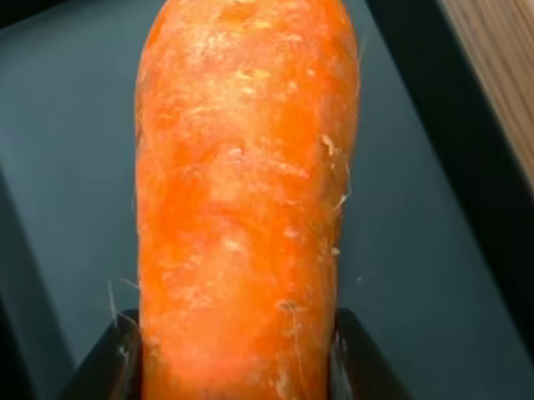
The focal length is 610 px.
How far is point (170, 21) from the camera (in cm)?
9.9
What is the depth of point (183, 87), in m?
0.092
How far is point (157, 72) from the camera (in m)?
0.096
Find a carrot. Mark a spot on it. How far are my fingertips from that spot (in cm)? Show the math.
Where the fingertips would meet: at (235, 343), depth ≈ 9.5 cm
Carrot: at (247, 81), depth ≈ 9.2 cm
Ahead = object depth - fingertip depth = 9.2 - 9.5 = -0.3 cm
Right of the fingertips ≈ 0.2 cm
Down from the fingertips ≈ -4.1 cm
Total distance = √(ahead² + right² + down²) = √((-0.3)² + 0.2² + (-4.1)²) = 4.1 cm
